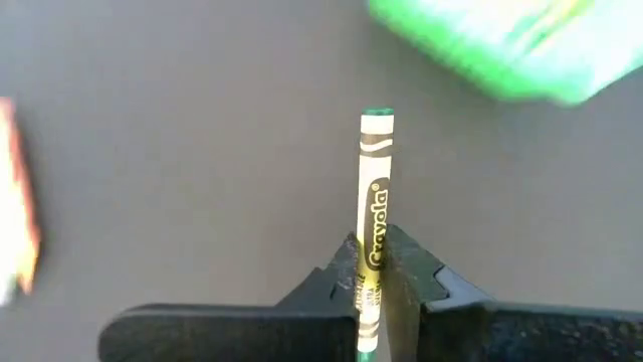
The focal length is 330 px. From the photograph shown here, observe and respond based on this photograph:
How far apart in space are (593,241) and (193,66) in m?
0.233

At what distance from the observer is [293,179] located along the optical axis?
0.178 m

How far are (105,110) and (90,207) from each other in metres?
0.057

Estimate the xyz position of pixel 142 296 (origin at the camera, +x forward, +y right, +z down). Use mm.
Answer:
(187, -105, 65)

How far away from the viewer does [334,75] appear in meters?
0.175

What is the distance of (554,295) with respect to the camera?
168 millimetres

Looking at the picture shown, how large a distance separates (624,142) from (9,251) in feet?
1.108

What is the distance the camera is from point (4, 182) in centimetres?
18.1

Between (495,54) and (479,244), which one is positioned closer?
(495,54)

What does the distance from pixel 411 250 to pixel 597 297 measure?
152 mm

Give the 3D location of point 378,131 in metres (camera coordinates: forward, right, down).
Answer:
(0.086, 0.014, -0.014)

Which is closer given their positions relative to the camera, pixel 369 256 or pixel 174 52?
pixel 369 256

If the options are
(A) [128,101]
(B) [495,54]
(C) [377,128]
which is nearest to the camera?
(C) [377,128]

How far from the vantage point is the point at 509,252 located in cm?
16.9

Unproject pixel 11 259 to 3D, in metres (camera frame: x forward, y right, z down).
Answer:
(0.184, -0.179, 0.043)

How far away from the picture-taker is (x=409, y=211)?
6.82 inches

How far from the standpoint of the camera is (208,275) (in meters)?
0.183

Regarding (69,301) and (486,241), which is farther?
(69,301)

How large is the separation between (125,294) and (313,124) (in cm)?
14.7

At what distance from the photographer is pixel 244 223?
0.593 ft

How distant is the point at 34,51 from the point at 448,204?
253 millimetres

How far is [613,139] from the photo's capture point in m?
0.164

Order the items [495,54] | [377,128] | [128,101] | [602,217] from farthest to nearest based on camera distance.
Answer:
1. [128,101]
2. [602,217]
3. [495,54]
4. [377,128]
